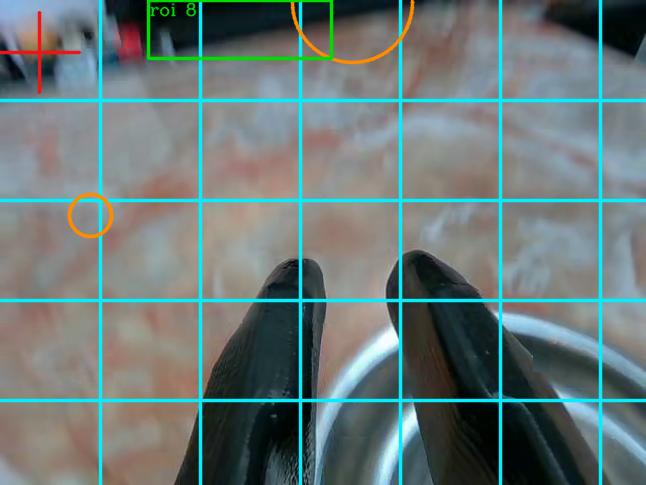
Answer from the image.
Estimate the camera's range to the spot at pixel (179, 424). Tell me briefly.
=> Around 0.214 m.
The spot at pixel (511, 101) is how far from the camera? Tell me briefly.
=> Estimated at 0.427 m.
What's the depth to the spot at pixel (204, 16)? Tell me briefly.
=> Depth: 0.895 m.
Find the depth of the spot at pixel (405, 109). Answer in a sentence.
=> The camera is 0.430 m from the spot at pixel (405, 109).
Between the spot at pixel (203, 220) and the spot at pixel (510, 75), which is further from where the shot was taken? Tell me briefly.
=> Looks like the spot at pixel (510, 75).
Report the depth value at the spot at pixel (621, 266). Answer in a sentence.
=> The depth is 0.260 m.
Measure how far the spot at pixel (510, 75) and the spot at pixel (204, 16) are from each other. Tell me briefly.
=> 0.715 m
